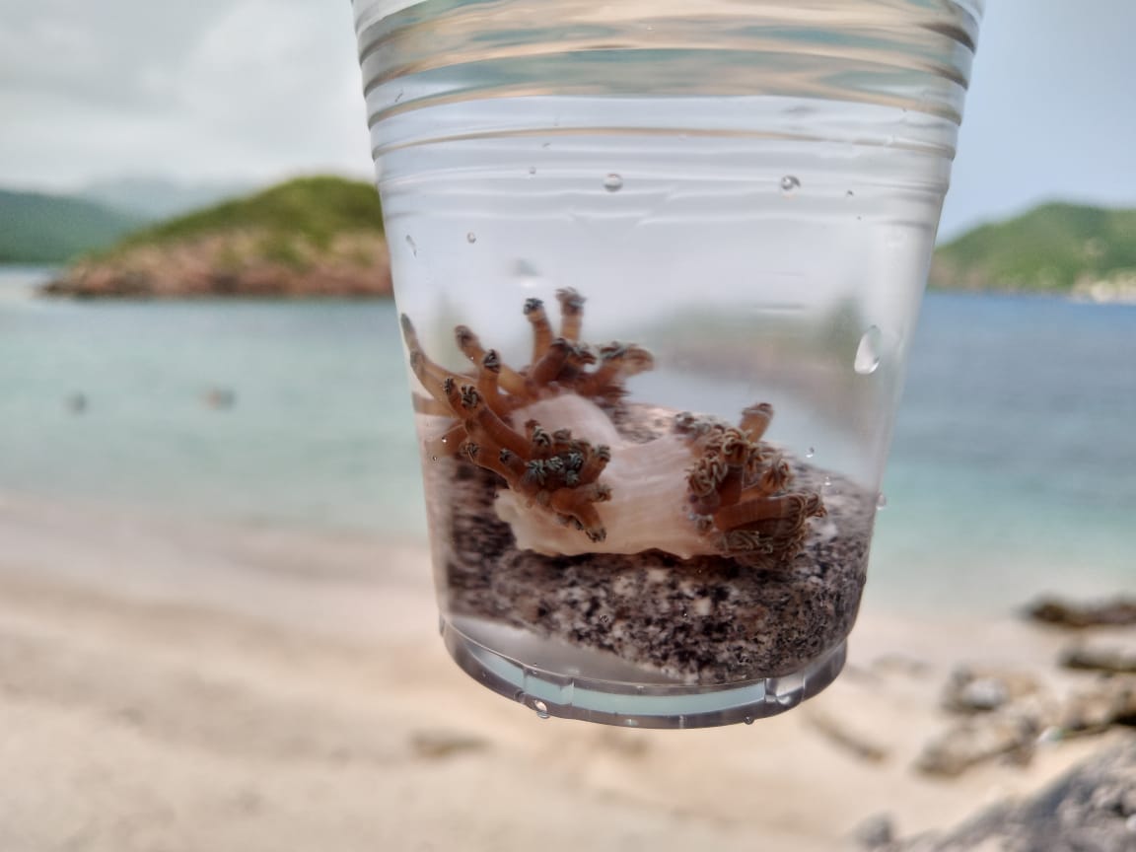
the coral @ 610,462 span: 0.05 metres
the speckled stone @ 659,583 span: 0.05 metres
